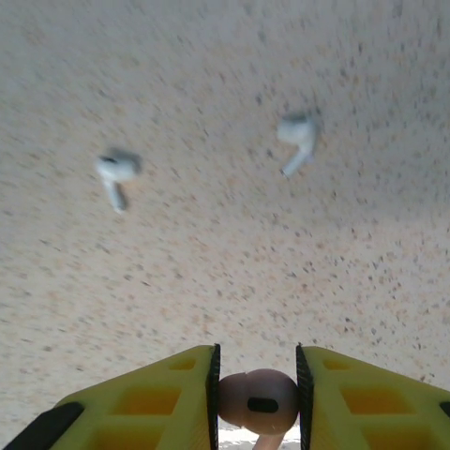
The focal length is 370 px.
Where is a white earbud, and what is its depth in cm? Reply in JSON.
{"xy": [115, 171], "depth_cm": 20.7}
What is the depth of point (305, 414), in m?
0.079
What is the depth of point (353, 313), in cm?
19.6
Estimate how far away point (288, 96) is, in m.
0.204
